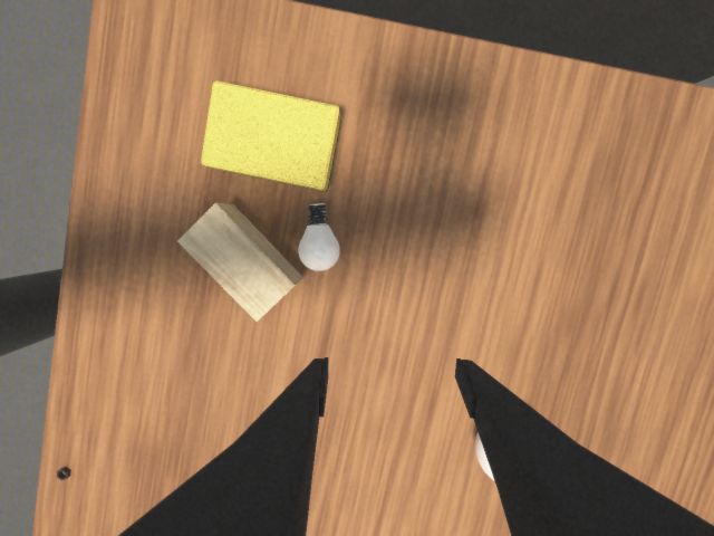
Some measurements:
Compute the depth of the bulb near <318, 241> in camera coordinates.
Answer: 31.8 cm
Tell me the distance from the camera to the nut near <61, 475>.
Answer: 37.7 cm
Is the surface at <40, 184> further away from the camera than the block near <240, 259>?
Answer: yep
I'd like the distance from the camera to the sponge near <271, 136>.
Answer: 30.8 cm
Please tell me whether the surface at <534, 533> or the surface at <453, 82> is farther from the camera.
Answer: the surface at <453, 82>
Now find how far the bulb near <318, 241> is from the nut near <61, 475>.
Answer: 32.5 cm
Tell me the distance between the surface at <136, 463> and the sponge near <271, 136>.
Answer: 31.7 cm
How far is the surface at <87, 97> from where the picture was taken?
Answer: 33.8 cm
